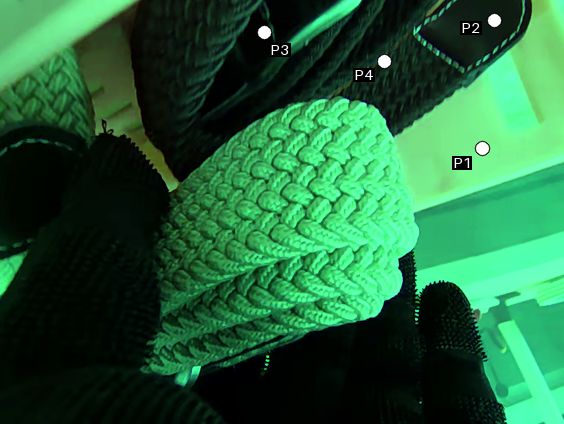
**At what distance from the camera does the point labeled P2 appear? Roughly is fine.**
~140 millimeters

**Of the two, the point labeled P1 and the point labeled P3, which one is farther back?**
the point labeled P1

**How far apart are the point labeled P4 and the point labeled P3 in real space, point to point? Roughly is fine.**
~54 millimeters

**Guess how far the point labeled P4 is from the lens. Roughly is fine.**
~146 millimeters

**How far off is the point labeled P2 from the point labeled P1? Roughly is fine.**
~43 millimeters

